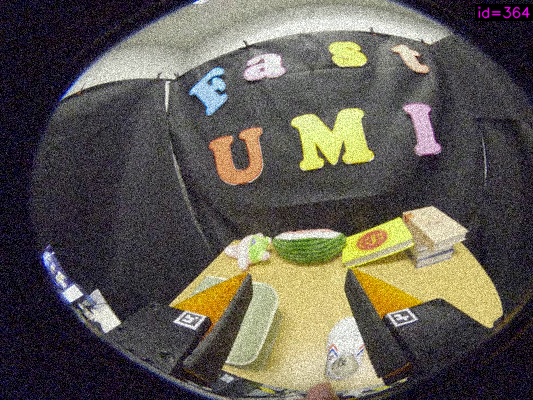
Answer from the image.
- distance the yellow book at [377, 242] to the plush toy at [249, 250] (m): 0.519
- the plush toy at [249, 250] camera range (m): 0.752
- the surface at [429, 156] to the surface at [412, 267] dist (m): 0.640
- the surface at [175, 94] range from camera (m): 1.044
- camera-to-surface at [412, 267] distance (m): 0.447
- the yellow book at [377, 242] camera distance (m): 0.560
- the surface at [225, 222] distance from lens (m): 1.147
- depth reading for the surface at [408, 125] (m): 0.617
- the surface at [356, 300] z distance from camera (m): 0.098
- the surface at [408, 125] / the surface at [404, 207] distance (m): 0.487
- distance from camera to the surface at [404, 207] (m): 0.731
